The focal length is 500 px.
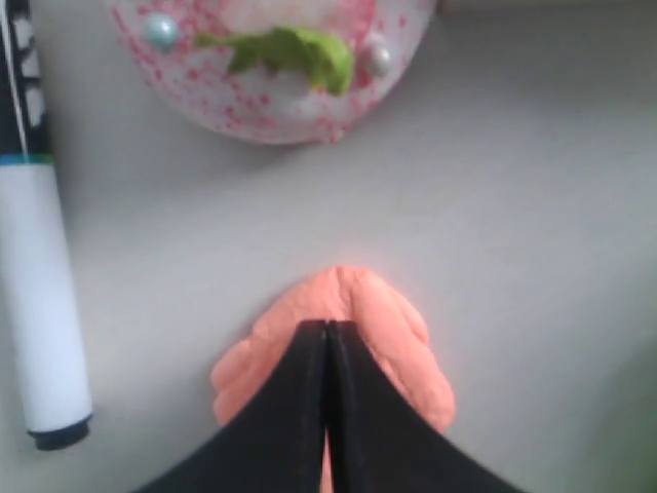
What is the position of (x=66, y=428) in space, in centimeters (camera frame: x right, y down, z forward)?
(-6.4, 5.1, 12.6)

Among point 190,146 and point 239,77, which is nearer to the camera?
point 239,77

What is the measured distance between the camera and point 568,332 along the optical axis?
0.439 feet

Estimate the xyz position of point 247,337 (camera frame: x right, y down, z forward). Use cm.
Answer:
(-2.1, 3.0, 13.2)

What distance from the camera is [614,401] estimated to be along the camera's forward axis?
0.135 meters

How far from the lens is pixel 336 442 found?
0.285ft

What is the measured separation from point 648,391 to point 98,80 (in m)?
0.166

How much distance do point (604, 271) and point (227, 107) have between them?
10.4 centimetres

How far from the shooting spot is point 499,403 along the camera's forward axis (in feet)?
0.445

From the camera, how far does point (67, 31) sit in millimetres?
132

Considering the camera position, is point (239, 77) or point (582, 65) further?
point (582, 65)

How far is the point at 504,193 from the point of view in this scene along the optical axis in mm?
132

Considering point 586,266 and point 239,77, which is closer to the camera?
point 239,77

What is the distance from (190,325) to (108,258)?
28 millimetres

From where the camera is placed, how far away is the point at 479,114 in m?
0.130

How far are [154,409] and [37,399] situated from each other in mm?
29

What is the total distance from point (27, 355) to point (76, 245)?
30 millimetres

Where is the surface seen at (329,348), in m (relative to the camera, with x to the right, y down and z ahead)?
(0.000, 0.025, 0.100)

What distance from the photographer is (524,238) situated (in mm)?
132

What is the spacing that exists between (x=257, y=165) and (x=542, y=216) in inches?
2.97

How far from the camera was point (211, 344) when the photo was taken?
0.137 metres
